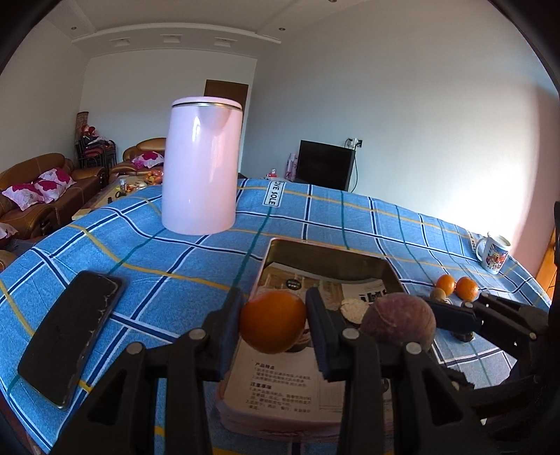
> What's the camera's distance to point (333,115)? (in feet)
6.1
> Is point (177,83) more in the foreground than point (244,99)?
Yes
> How far does the camera sit from point (371,105)? (in feet)
4.7
> Judging from the image, how far is point (349,193) from point (349,253)? (in feet)
1.0
